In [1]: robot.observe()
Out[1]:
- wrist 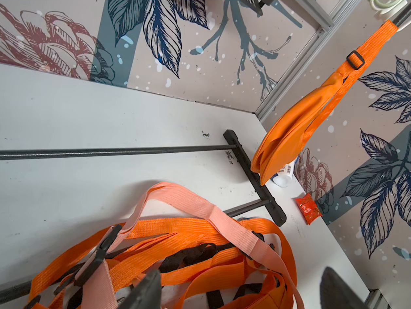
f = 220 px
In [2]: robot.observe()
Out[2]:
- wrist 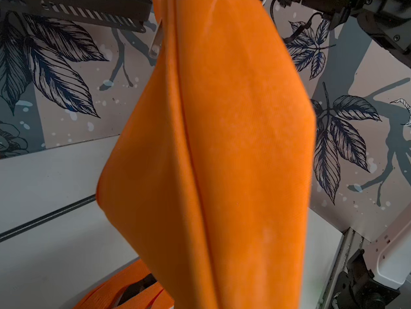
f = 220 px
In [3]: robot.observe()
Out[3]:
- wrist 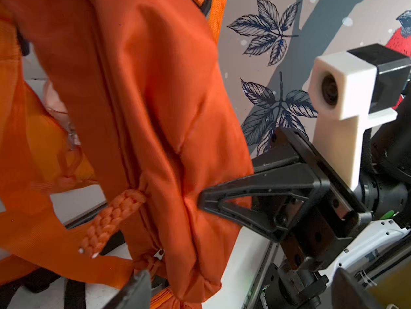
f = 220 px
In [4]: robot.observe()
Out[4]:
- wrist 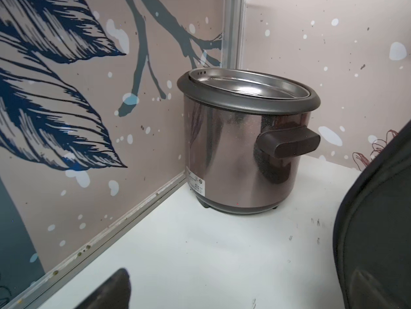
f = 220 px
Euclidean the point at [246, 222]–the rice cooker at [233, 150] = 12 cm
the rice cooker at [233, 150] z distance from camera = 27 cm
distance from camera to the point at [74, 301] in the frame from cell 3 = 34 cm
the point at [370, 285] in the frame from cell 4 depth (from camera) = 7 cm
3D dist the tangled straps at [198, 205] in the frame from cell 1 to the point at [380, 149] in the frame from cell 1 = 57 cm
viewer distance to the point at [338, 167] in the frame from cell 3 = 15 cm
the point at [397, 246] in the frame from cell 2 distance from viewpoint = 32 cm
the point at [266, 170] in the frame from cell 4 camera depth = 28 cm
